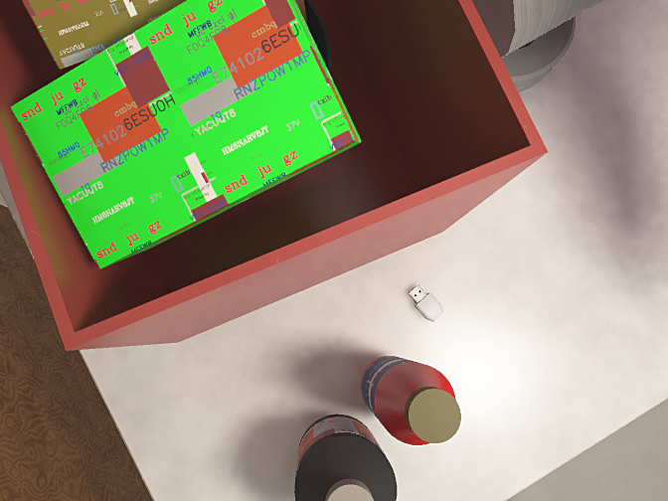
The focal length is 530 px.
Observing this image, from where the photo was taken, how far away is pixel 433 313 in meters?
0.473

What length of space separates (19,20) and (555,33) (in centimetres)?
44.3

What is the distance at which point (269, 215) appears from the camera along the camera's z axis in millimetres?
487

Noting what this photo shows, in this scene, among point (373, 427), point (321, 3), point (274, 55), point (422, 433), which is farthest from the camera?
point (321, 3)

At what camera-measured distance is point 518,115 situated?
280mm

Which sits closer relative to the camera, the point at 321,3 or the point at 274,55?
the point at 274,55

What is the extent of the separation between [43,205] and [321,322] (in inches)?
10.27

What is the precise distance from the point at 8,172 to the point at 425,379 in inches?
10.33

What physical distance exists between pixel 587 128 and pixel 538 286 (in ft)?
0.532

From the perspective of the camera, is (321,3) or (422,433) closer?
(422,433)

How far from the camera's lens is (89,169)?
0.936 feet

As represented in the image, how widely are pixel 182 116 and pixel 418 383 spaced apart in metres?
0.209

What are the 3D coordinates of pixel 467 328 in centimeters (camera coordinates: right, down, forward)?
(12.0, 7.0, 48.2)

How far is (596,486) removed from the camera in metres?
1.233

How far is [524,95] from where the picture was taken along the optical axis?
0.519m

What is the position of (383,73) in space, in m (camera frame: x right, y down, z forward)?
(0.042, -0.151, 0.455)

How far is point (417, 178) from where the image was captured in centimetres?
48.2

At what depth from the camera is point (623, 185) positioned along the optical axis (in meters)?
0.509

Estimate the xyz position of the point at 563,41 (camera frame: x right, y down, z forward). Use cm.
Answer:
(20.9, -19.1, 49.1)

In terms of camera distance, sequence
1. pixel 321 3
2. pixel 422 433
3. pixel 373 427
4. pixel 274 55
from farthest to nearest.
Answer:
pixel 321 3 → pixel 373 427 → pixel 422 433 → pixel 274 55

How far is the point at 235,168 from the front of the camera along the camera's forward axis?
277 mm

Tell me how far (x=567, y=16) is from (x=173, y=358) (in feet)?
1.419
